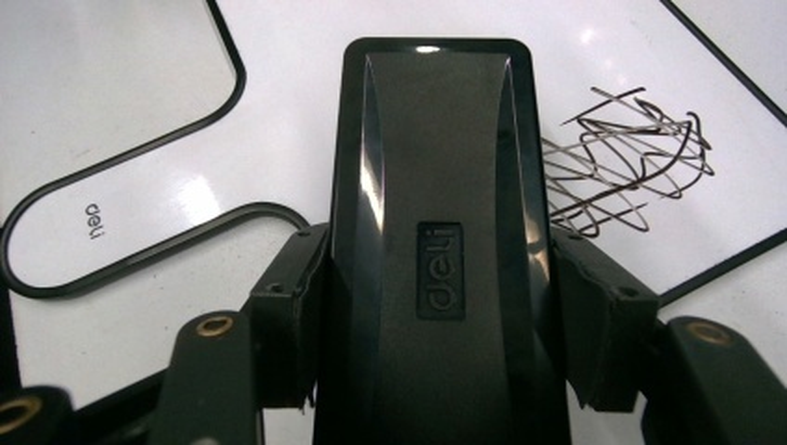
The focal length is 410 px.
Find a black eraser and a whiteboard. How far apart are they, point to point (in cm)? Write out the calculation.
Black eraser: pixel (437, 241), depth: about 7.6 cm
Whiteboard: pixel (119, 112), depth: about 15.3 cm
Gap in the image plane: about 12.2 cm
Depth gap = 15.3 - 7.6 = 7.7 cm
Distance = sqrt(gap in the image plane^2 + depth gap^2) = sqrt(12.2^2 + 7.7^2) = 14.4 cm
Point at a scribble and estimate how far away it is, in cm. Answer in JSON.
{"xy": [630, 158], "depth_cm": 13.4}
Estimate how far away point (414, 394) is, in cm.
6.7
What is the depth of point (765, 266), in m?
0.121
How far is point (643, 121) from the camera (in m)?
0.139
